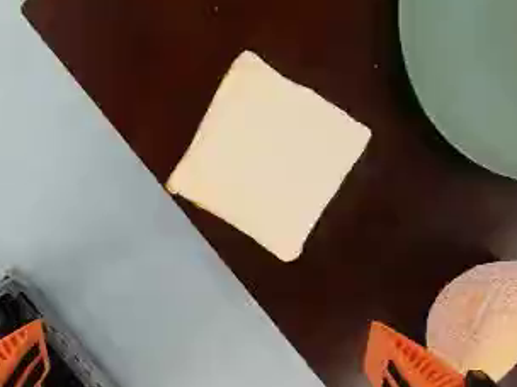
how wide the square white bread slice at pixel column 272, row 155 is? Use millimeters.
111 mm.
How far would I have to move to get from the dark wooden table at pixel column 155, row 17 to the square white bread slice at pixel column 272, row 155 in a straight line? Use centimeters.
12.9 cm.
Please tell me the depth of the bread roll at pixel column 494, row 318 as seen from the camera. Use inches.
11.4 in.
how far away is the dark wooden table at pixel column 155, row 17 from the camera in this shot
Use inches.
11.3 in.
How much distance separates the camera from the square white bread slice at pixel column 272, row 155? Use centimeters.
29.0 cm.
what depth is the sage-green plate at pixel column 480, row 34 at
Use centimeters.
29.2 cm.
